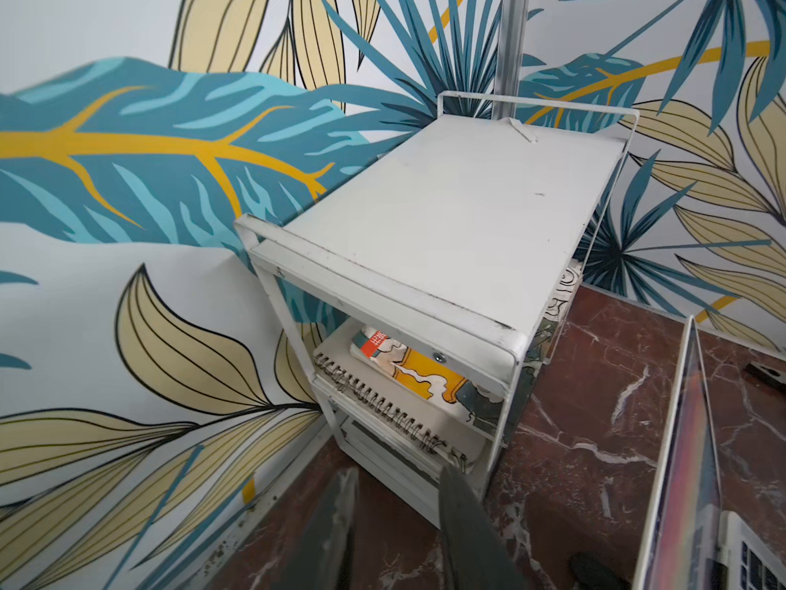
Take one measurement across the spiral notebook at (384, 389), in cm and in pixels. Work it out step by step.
True span ≈ 18.8 cm
Edge pixels: (328, 338), (471, 469)
Span in the image = sqrt((471 - 328)^2 + (469 - 338)^2) = 194 px
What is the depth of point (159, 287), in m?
0.280
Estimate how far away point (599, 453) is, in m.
0.456
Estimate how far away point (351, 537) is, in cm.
8.4
